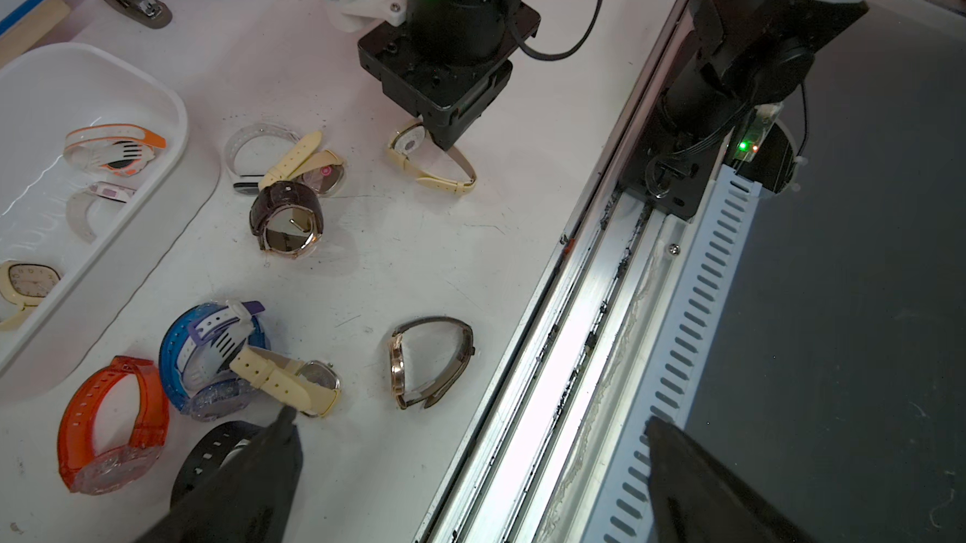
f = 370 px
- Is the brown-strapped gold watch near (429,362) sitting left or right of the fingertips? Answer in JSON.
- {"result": "left"}
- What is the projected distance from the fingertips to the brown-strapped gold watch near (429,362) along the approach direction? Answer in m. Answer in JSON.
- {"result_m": 0.148}
